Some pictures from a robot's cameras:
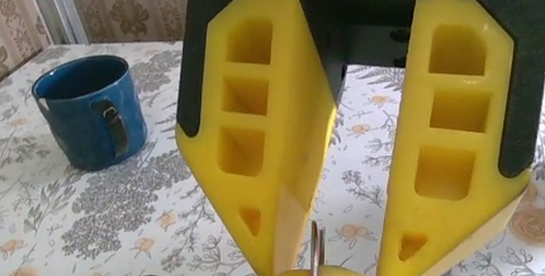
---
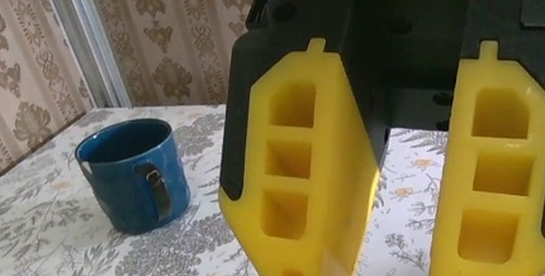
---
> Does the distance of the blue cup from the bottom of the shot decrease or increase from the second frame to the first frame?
increase
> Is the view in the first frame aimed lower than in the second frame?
yes
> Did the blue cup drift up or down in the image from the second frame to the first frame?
up
